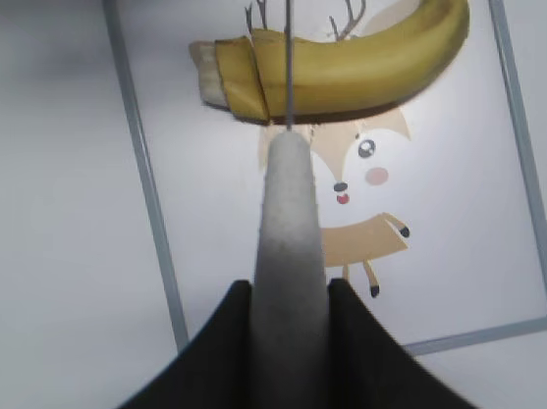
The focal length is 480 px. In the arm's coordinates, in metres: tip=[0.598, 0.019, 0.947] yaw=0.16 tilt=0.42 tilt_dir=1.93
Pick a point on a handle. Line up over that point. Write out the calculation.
Handle: pixel (293, 255)
Where the gripper would land: (291, 317)
Error right in the image: about 0.002 m
Error up in the image: about 0.017 m
Image right, in the arm's axes = (cos(yaw), sin(yaw)) = (cos(0.16), sin(0.16)) = (0.987, 0.159)
Image up, in the arm's axes = (-sin(yaw), cos(yaw)) = (-0.159, 0.987)
Move = error right * image right + error up * image up = 0.002 * (0.987, 0.159) + 0.017 * (-0.159, 0.987) = (-0.001, 0.017) m
New position = tip + move = (0.598, 0.019) + (-0.001, 0.017) = (0.597, 0.036) m
Distance to move = sqrt((-0.001)^2 + 0.017^2) = 0.017 m
Lined up to begin with (within 0.02 m)? 0.017 < 0.02, so yes
